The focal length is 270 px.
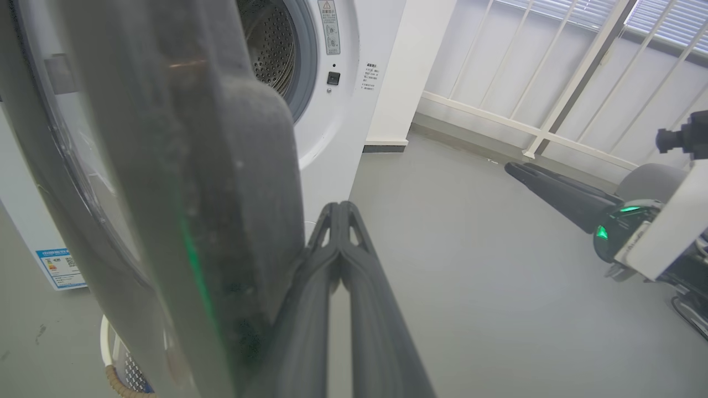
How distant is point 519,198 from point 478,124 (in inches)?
26.03

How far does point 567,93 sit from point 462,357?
154.7 centimetres

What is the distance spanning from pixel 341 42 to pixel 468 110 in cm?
153.8

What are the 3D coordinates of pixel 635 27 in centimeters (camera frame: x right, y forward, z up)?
(136.5, 120.4, 78.4)

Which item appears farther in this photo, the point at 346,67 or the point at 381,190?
the point at 381,190

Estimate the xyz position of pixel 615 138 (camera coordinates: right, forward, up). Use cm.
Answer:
(150.1, 147.6, 29.9)

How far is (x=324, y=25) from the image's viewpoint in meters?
0.434

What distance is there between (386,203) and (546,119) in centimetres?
122.6

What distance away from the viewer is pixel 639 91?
4.350 ft

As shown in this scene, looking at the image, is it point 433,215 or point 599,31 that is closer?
point 433,215

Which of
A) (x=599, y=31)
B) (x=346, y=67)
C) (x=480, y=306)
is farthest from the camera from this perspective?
(x=599, y=31)

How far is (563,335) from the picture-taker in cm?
72.9

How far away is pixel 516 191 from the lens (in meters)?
1.374

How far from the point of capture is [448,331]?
0.670 metres

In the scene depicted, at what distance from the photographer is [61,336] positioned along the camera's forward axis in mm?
469

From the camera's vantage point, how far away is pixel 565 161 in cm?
165.3

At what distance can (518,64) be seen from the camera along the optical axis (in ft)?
4.972

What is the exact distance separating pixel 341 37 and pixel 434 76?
1.506 meters

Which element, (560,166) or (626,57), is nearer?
(626,57)

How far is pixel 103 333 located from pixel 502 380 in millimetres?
759

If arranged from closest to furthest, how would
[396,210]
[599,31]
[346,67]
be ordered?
[346,67] → [396,210] → [599,31]

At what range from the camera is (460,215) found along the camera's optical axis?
3.603 feet

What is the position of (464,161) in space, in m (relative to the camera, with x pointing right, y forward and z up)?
(0.639, 1.534, 0.170)
